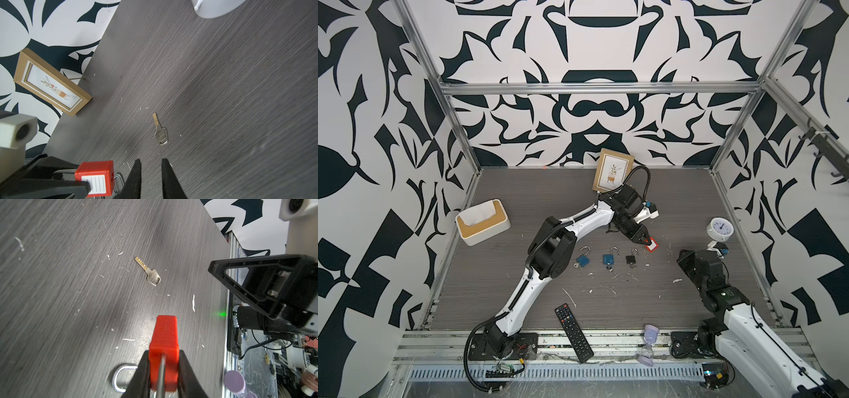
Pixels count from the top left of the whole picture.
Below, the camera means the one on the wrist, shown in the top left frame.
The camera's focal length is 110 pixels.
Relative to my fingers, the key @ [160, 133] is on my right.
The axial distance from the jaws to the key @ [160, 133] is 79 millimeters.
